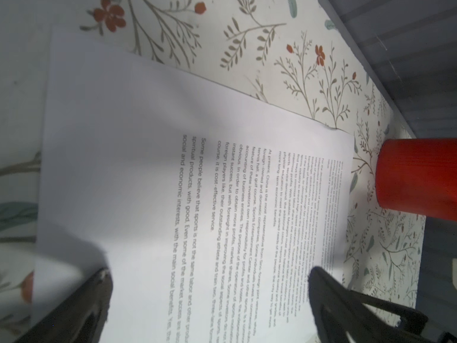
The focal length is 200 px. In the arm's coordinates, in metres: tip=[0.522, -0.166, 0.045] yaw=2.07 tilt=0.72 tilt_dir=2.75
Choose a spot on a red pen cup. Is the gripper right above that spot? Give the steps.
Red pen cup: at (434, 180)
Where the gripper would land: (178, 254)
Offset right in the image: about 0.320 m
Offset up in the image: about 0.025 m
Image right, in the arm's axes = (cos(yaw), sin(yaw)) = (cos(2.07), sin(2.07)) = (-0.479, 0.878)
Image up, in the arm's axes = (-sin(yaw), cos(yaw)) = (-0.878, -0.479)
Move = offset right * image right + offset up * image up = 0.320 * (-0.479, 0.878) + 0.025 * (-0.878, -0.479) = (-0.175, 0.269) m
Goal = tip + move = (0.522, -0.166) + (-0.175, 0.269) = (0.347, 0.103) m
Length of the move = sqrt((-0.175)^2 + 0.269^2) = 0.321 m
Lined up (within 0.02 m)? 0.321 >= 0.02, so no
